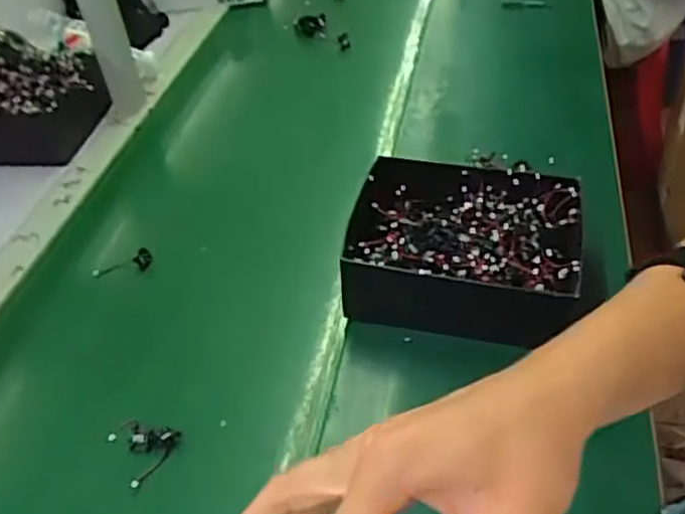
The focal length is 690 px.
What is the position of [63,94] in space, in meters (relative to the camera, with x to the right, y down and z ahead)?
(-0.403, -0.237, 1.022)

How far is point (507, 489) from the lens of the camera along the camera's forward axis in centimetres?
25.2

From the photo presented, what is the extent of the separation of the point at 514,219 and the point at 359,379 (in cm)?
23.1

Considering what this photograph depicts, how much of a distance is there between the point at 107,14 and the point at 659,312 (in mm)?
932

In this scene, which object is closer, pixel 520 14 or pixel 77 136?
pixel 77 136

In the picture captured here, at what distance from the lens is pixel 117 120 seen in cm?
113.9

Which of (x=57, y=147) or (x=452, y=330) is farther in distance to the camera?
(x=57, y=147)

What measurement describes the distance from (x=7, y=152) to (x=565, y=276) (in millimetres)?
819

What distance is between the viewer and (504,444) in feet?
0.851

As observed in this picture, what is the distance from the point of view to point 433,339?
0.705 metres

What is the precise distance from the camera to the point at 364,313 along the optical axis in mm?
716

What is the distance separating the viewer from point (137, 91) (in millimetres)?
1131

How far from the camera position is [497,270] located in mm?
687

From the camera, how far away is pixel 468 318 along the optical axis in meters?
0.680

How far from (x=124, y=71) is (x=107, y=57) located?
34 mm

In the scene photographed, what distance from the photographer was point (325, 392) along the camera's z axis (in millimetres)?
671

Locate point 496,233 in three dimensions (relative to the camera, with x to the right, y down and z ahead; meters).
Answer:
(0.160, -0.024, 0.703)

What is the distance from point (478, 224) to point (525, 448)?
49.0 cm

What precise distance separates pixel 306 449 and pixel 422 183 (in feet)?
1.085

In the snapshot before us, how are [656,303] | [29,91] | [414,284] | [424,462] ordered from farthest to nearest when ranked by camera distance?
[29,91] → [414,284] → [656,303] → [424,462]

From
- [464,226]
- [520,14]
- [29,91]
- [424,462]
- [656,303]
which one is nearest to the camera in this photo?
[424,462]

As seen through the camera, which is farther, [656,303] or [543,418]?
[656,303]

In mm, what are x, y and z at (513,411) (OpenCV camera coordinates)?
(67, 61, 266)
